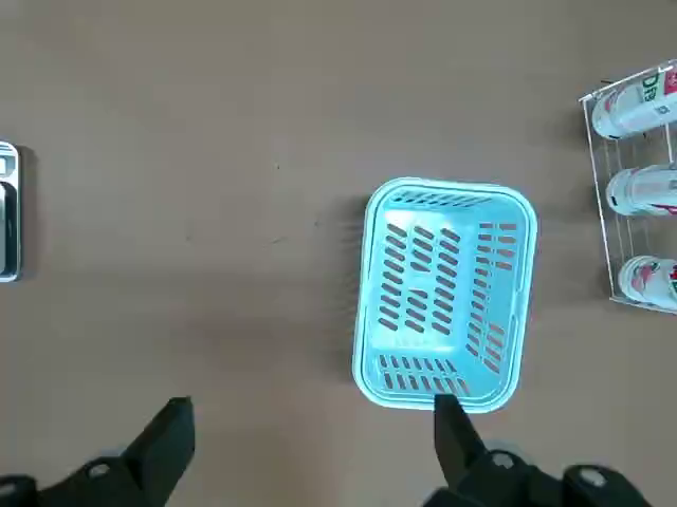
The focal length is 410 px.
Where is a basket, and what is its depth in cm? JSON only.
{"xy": [445, 282], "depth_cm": 61.8}
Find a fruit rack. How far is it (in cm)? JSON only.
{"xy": [640, 235], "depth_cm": 62.4}
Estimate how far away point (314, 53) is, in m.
0.604
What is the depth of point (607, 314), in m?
0.634
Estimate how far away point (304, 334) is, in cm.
63.2
